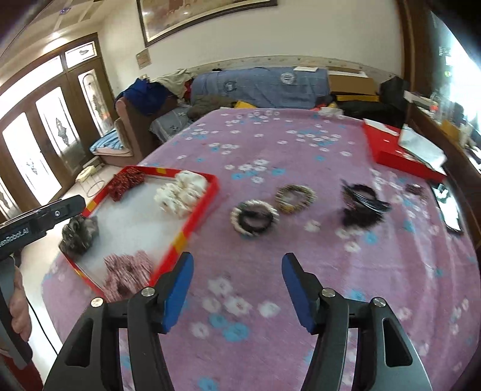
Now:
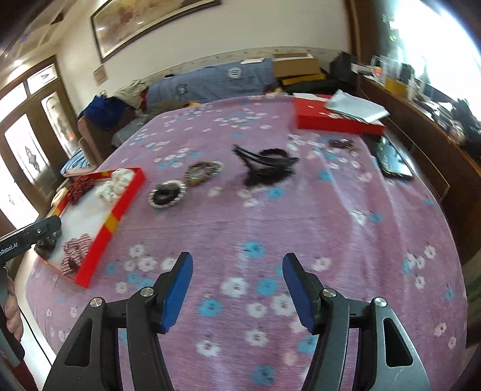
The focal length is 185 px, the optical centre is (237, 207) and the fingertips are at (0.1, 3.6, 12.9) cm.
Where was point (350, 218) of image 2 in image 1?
[425, 272]
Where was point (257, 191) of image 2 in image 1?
[354, 233]
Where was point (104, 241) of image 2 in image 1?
[170, 265]
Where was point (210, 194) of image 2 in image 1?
[308, 228]
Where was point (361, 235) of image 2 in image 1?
[429, 288]
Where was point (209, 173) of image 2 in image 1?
[305, 201]
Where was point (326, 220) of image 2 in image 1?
[409, 272]
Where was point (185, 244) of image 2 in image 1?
[286, 287]
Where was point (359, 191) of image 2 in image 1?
[430, 245]
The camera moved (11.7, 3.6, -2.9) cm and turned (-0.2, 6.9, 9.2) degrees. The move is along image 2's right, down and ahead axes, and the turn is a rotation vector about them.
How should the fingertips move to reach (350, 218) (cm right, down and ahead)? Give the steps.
Same point in image 1: (425, 272)
Lens distortion: too large to triangulate
Depth by eye ~ 20.5 cm
Right of the camera ~ 14.5 cm
Down from the camera ~ 1.4 cm
Offset = (right, down, depth) - fingertips = (14.5, 1.4, 20.5) - (0.1, 3.6, 12.9) = (14.4, -2.2, 7.6) cm
Between the fingers? no
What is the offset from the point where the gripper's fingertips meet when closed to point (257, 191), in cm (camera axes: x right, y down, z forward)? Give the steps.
Same point in image 1: (354, 233)
Lens distortion: too large to triangulate
Depth by eye ~ 27.6 cm
Right of the camera = (x - centre x) * depth / focal length = (257 - 237) * 27.6 / 185 = 3.0 cm
Down from the camera = (y - centre y) * depth / focal length = (191 - 207) * 27.6 / 185 = -2.4 cm
Offset = (right, down, depth) - fingertips = (3.0, -2.4, 27.6) - (0.1, 3.6, 12.9) = (2.9, -6.0, 14.7) cm
Between the fingers? no
